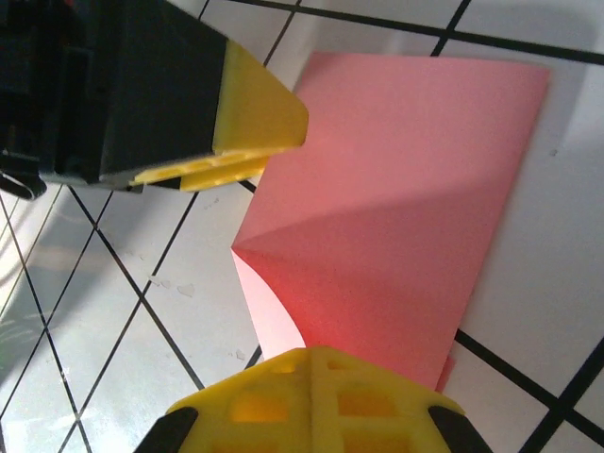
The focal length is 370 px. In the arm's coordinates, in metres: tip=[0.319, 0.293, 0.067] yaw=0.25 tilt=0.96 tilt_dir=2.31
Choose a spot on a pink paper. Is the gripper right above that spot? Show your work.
Pink paper: at (368, 230)
Spot straight below the gripper: (391, 365)
Error right in the picture ~ -0.003 m
Error up in the picture ~ 0.051 m
Picture right, in the arm's axes = (cos(yaw), sin(yaw)) = (cos(0.25), sin(0.25)) = (0.969, 0.247)
Picture up, in the arm's axes = (-sin(yaw), cos(yaw)) = (-0.247, 0.969)
Move = error right * picture right + error up * picture up = -0.003 * (0.969, 0.247) + 0.051 * (-0.247, 0.969) = (-0.016, 0.049) m
Goal = tip + move = (0.319, 0.293) + (-0.016, 0.049) = (0.303, 0.342) m
Distance to move = sqrt((-0.016)**2 + 0.049**2) = 0.052 m
Lined up (within 0.02 m)? 0.052 >= 0.02, so no
